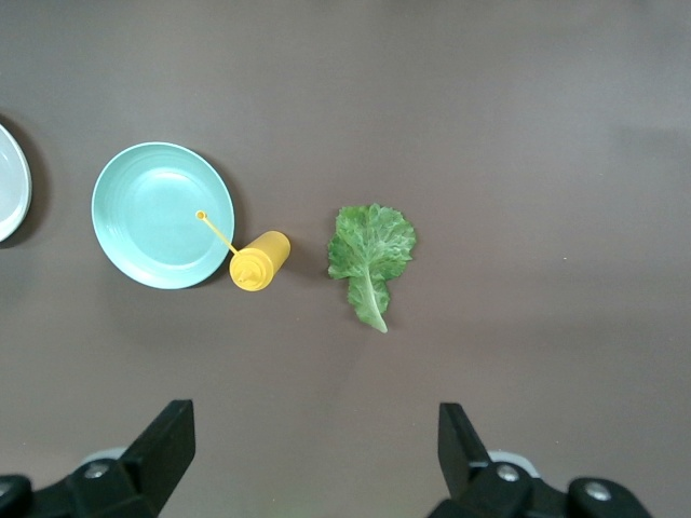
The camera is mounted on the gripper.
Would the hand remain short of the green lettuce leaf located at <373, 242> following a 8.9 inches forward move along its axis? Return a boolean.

true

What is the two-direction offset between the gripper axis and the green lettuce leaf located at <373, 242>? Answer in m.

0.05 metres right and 0.04 metres up

